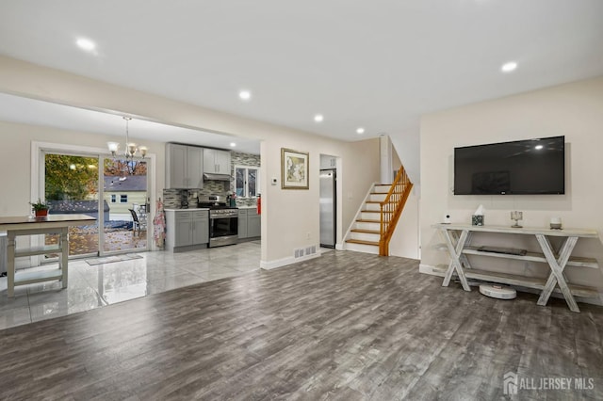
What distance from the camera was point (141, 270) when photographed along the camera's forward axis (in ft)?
15.6

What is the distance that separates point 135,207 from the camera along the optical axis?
648 cm

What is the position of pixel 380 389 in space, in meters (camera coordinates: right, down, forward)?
(0.50, 1.19, 1.79)

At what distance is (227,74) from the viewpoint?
119 inches

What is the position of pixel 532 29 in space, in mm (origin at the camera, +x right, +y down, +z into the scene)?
(1810, -1338, 2225)

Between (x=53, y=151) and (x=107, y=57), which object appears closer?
(x=107, y=57)

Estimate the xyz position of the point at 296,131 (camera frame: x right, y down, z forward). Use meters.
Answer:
(-0.10, -1.33, 5.48)

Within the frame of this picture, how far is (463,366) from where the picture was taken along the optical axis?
203cm

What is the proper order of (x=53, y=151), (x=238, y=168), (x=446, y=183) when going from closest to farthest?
(x=446, y=183), (x=53, y=151), (x=238, y=168)

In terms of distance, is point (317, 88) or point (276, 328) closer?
point (276, 328)

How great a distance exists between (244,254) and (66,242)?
3.05 metres

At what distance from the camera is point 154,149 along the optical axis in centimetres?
645

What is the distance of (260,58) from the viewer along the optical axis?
269 centimetres

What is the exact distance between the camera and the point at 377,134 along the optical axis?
5.79 meters

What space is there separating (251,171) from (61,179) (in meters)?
4.35

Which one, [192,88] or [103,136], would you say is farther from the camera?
[103,136]

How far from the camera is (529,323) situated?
108 inches

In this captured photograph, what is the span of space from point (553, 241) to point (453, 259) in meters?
1.12

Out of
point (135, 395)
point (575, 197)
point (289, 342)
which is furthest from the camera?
point (575, 197)

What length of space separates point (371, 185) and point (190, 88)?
5343 millimetres

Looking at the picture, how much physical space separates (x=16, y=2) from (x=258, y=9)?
1.61m

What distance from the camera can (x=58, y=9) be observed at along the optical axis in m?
1.98

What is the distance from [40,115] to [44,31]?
298cm
